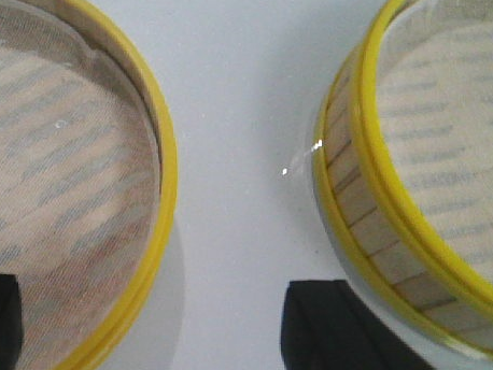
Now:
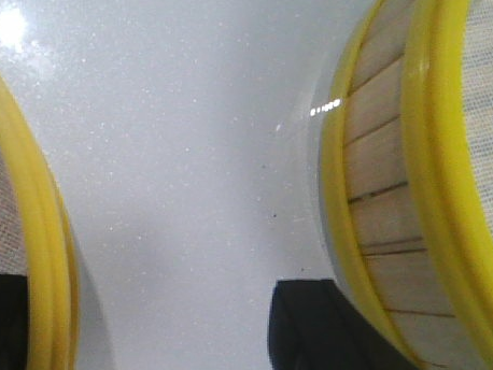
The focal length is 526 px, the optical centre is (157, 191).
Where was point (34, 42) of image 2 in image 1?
hidden
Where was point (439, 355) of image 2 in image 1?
[373, 239]
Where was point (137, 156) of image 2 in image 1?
[201, 139]
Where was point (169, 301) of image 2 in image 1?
[218, 220]
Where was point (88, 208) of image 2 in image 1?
hidden
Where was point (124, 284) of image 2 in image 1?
[192, 208]
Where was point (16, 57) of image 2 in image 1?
hidden
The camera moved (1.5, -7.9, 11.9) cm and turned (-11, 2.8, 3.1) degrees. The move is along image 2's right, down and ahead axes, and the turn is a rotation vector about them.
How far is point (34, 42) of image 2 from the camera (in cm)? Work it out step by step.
Match in image 1: hidden, so can't triangulate
Estimated depth ≈ 18.6 cm
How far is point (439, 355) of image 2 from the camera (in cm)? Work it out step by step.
Match in image 1: (373, 239)
Lens distortion: small
Corrected for the turn = (373, 239) rotated by (11, -2.8, -3.1) degrees = (344, 127)
Shift in y = 127 - 355 = -228 px
Pixels from centre = 127 - 191 = -64 px
Depth = (focal length · move down - pixels from centre · move ahead) / shift = (526 · (-7.9) - (-64) · 11.9) / (-228) = (-4155.4 - (-761.6)) / (-228) = -3393.8 / (-228) = 14.9 cm
